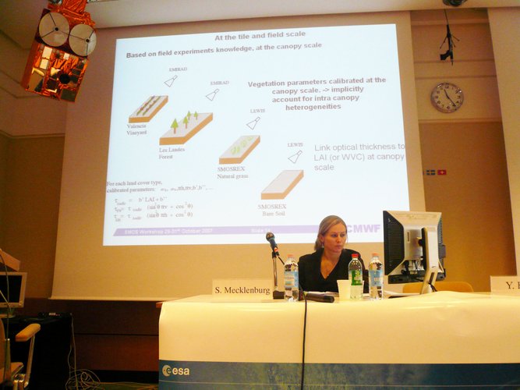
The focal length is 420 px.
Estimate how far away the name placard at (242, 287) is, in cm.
209.0
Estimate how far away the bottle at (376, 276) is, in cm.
196.0
